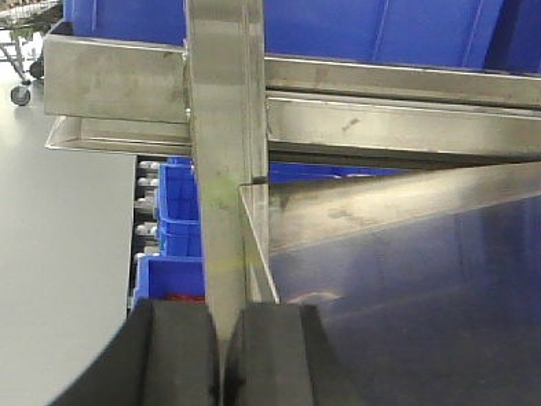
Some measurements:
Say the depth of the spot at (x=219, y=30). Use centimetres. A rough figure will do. 53 cm or so.
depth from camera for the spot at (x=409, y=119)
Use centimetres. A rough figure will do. Somewhere near 61 cm.
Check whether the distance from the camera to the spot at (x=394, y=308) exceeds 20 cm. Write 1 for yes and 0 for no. 1
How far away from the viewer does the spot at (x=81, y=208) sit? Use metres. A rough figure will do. Maybe 2.35 m.
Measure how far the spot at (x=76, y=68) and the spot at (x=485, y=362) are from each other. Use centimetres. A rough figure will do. About 40 cm apart.
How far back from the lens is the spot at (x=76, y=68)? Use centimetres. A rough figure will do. About 57 cm from the camera.
